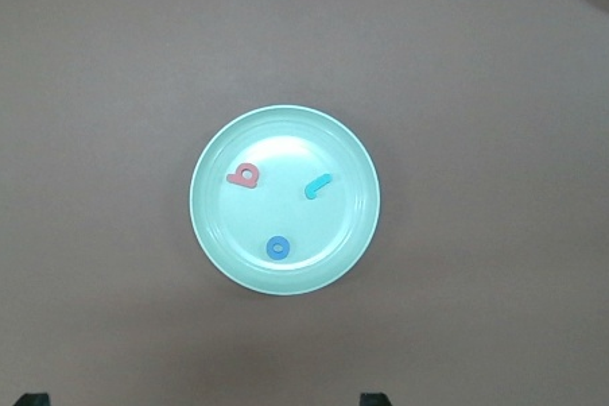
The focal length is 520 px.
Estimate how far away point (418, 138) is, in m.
0.561
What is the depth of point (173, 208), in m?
0.572
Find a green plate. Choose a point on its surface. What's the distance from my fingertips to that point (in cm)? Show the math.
Where the fingertips would meet: at (207, 404), depth ≈ 16.4 cm
Green plate: at (284, 184), depth ≈ 56.3 cm
Forward = object depth - fingertip depth = 56.3 - 16.4 = 39.9 cm
Right of the fingertips ≈ 5.9 cm
Down from the fingertips ≈ -8.7 cm
Total distance = √(forward² + right² + down²) = √(39.9² + 5.9² + (-8.7)²) = 41.3 cm
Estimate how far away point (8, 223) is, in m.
0.577
